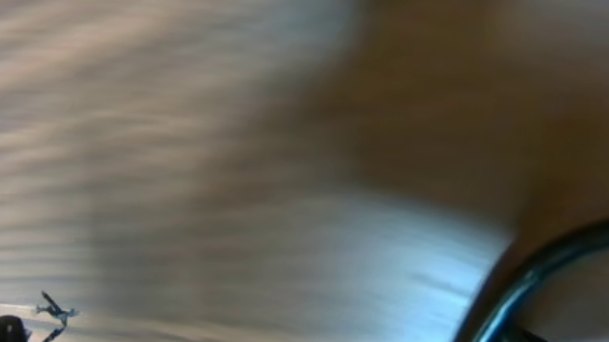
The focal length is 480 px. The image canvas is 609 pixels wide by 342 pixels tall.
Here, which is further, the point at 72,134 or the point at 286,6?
the point at 72,134

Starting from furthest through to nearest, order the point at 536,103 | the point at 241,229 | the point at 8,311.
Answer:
the point at 8,311, the point at 241,229, the point at 536,103

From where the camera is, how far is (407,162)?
0.287 feet

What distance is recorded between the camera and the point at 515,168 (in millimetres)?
83

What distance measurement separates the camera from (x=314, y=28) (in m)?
0.08

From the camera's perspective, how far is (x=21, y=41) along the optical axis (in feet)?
0.32

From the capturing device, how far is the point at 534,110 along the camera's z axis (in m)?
0.08

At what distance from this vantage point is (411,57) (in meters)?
0.08

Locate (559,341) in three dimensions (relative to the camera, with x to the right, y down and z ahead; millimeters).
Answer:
(49, 33, 94)

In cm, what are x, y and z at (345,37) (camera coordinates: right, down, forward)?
(0.7, -2.2, 8.1)

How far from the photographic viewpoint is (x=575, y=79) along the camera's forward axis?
7.6cm

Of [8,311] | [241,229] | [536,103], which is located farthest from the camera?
[8,311]

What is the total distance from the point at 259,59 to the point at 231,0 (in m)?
0.01

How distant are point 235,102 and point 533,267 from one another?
0.205 feet

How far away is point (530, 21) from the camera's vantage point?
74 millimetres

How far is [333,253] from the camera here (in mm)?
99

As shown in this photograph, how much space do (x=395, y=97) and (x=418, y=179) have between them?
0.02 metres

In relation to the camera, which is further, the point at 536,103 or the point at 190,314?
the point at 190,314

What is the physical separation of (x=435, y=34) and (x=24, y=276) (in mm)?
122

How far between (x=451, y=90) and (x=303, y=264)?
46 millimetres

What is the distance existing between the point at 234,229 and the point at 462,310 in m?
0.05

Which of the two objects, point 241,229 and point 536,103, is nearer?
point 536,103

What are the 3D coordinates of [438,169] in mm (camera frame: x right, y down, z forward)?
(23, 0, 86)
